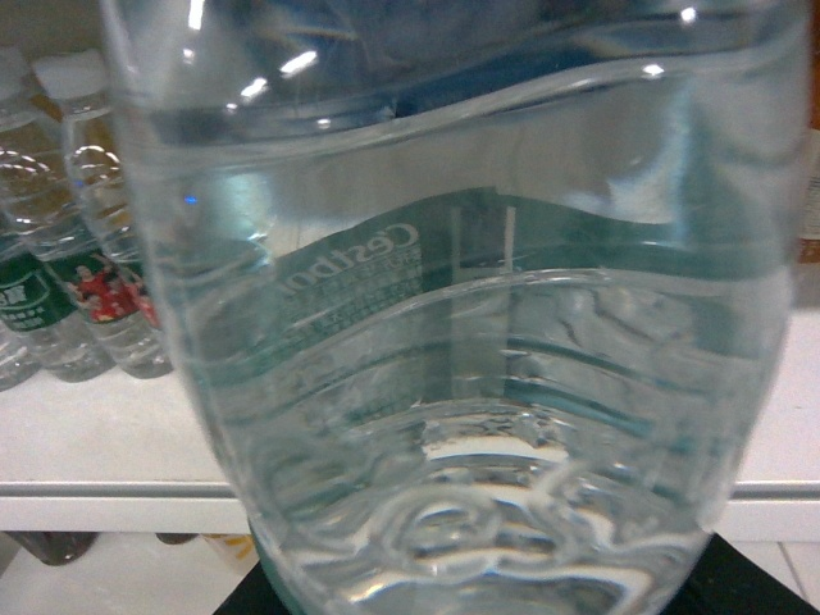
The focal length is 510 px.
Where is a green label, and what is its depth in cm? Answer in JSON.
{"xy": [90, 276], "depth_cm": 33.6}
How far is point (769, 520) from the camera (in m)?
0.270
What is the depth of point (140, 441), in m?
0.355
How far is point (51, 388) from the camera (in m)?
0.411
